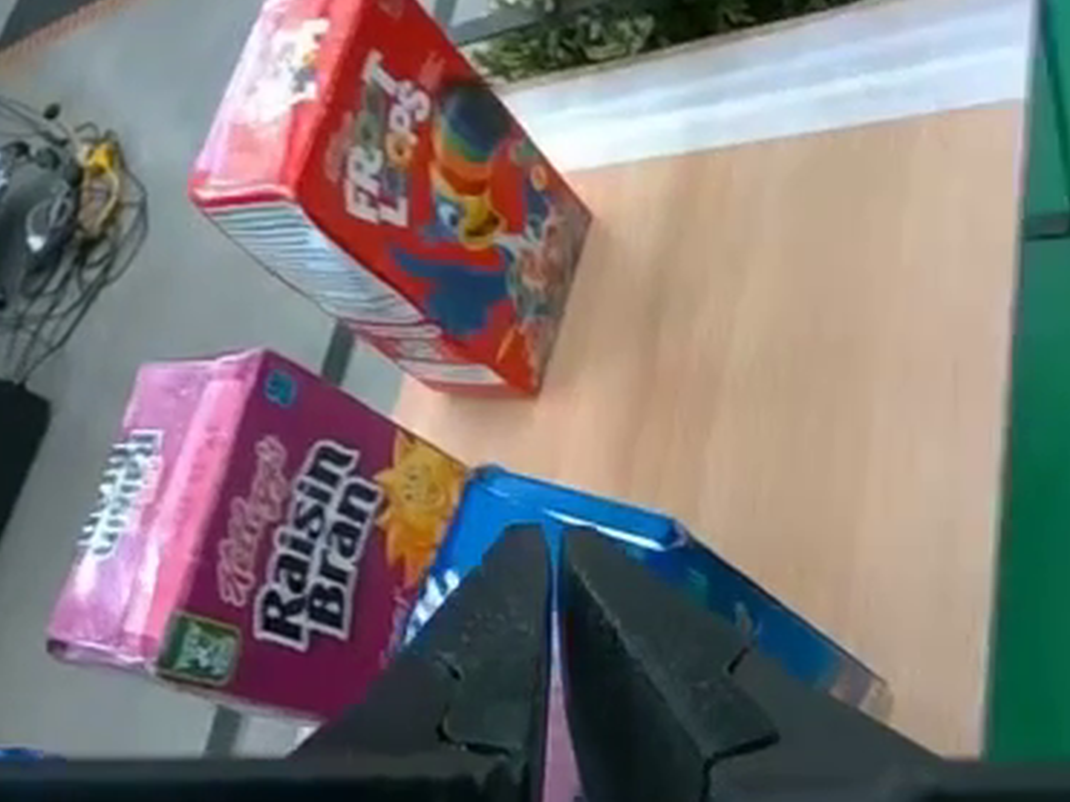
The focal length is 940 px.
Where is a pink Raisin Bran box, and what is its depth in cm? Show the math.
Location: (266, 543)
Endpoints: (205, 693), (319, 379)
Size in pixels = sqrt((319 - 205)^2 + (693 - 379)^2) = 334 px
Actual size ≈ 7.0 cm
Depth = focal length * actual size / size in pixels = 940 * 7.0 / 334 = 19.7 cm
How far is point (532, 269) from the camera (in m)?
0.29
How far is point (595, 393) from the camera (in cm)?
29.3
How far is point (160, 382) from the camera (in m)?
0.21
